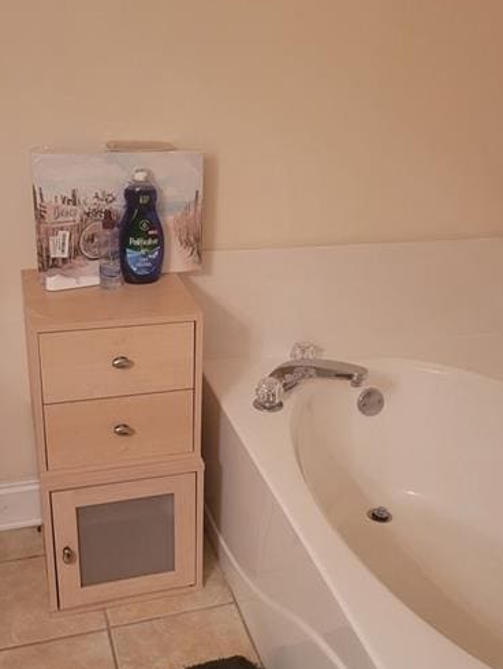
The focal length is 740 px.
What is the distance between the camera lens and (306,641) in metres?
1.33

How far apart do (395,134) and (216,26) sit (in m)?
0.53

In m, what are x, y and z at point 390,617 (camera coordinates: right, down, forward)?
(0.21, 0.43, 1.14)

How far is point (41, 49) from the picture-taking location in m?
1.58

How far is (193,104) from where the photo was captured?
1.71m

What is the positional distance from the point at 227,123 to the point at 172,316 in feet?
1.72

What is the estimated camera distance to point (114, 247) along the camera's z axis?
66.1 inches

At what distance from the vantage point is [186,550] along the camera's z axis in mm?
1748

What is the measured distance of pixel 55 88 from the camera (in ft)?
5.30

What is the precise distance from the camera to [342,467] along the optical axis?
1.89m

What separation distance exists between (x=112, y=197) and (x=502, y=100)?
105 cm

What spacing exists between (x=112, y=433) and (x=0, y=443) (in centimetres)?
45

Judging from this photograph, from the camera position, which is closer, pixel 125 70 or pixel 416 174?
pixel 125 70

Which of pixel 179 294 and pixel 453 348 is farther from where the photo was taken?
pixel 453 348

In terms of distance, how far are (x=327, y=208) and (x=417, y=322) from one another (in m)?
0.45

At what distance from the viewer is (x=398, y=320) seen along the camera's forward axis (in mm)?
2081

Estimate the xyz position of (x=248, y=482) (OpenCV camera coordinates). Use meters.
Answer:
(-0.01, 0.32, 1.61)

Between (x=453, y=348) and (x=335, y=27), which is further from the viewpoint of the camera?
(x=453, y=348)

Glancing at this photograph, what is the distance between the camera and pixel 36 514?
1.98m

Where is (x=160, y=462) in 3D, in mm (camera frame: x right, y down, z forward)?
(-201, 282, 1644)

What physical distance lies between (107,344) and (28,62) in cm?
63
